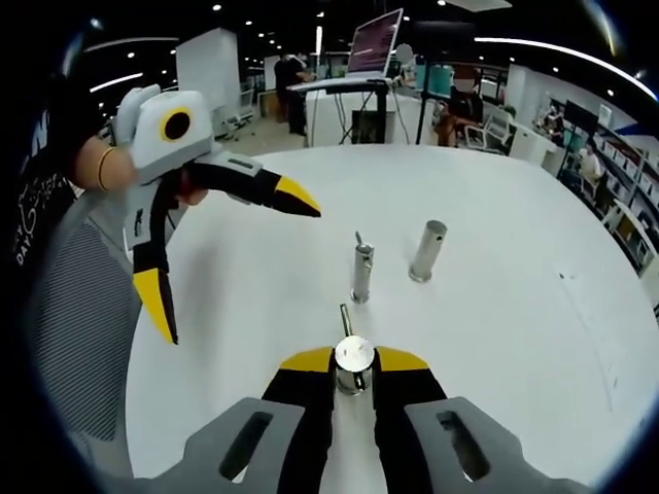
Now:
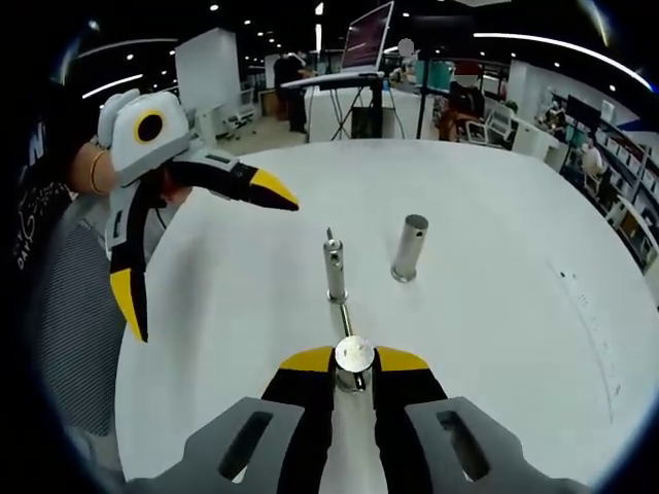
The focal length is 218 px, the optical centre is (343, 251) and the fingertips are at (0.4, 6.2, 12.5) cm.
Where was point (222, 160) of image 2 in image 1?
[246, 165]
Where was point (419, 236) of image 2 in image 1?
[438, 240]
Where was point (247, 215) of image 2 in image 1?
[262, 219]
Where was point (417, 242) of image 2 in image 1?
[435, 246]
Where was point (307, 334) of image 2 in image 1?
[317, 334]
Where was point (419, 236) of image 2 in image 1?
[439, 240]
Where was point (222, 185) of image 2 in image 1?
[244, 190]
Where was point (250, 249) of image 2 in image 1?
[268, 253]
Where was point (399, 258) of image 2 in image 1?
[417, 261]
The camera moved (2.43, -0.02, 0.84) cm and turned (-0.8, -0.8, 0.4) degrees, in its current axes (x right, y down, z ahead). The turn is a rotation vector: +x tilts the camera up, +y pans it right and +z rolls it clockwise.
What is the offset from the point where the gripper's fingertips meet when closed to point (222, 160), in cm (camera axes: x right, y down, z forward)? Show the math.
Match in image 1: (246, 165)
Lens distortion: too large to triangulate
Estimated depth ≈ 16.2 cm
Right of the camera ≈ -10.8 cm
Down from the camera ≈ -8.2 cm
Offset = (right, down, depth) - fingertips = (-10.8, -8.2, 16.2) - (0.4, 6.2, 12.5) = (-11.2, -14.4, 3.7) cm
Between the fingers? no
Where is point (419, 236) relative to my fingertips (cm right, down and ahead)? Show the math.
Match in image 1: (438, 240)
Lens distortion: too large to triangulate
Estimated depth ≈ 16.4 cm
Right of the camera ≈ 5.9 cm
Down from the camera ≈ -1.2 cm
Offset = (right, down, depth) - fingertips = (5.9, -1.2, 16.4) - (0.4, 6.2, 12.5) = (5.5, -7.4, 3.9) cm
Between the fingers? no
